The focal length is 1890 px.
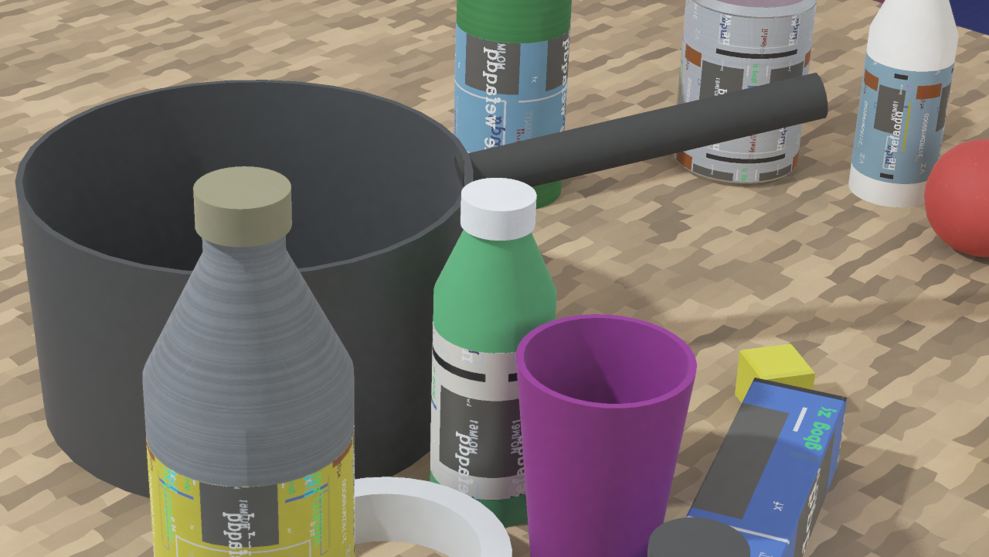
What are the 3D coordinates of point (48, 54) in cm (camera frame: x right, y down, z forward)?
(-29.3, -14.7, 124.4)

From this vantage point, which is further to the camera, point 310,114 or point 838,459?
point 310,114

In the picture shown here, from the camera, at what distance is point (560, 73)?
1.039 m

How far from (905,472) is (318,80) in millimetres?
521

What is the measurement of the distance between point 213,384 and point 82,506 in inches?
9.66

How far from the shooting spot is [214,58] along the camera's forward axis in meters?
1.247

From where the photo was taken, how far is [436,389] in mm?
785

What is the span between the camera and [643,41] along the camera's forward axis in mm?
1299

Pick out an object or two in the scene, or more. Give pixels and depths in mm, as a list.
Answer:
- pot [340,212]: 947 mm

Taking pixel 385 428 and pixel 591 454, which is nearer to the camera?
pixel 591 454

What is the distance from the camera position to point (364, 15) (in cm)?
132.5

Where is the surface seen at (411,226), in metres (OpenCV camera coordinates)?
(-0.040, -0.025, 0.923)

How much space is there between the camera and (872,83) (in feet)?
3.484

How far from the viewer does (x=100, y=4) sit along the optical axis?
1.327m

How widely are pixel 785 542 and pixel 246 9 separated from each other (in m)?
0.718

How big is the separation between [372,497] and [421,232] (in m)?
0.111

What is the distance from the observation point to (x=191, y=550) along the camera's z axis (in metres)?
0.614

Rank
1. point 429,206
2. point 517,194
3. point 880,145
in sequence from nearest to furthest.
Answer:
1. point 517,194
2. point 429,206
3. point 880,145
